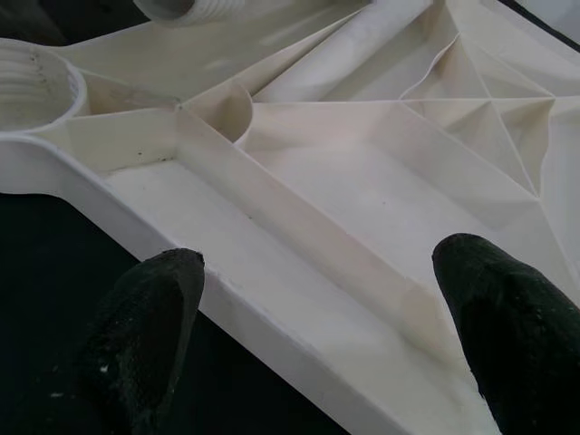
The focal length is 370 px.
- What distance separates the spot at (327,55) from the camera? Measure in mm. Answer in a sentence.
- In camera coordinates, the spot at (327,55) has a depth of 200 mm.
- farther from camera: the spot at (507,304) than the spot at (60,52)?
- No.
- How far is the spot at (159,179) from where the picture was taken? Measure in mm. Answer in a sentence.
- The camera's distance to the spot at (159,179) comes out to 157 mm.
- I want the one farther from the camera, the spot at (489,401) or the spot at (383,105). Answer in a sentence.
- Between the spot at (383,105) and the spot at (489,401), the one that lies farther from the camera is the spot at (383,105).
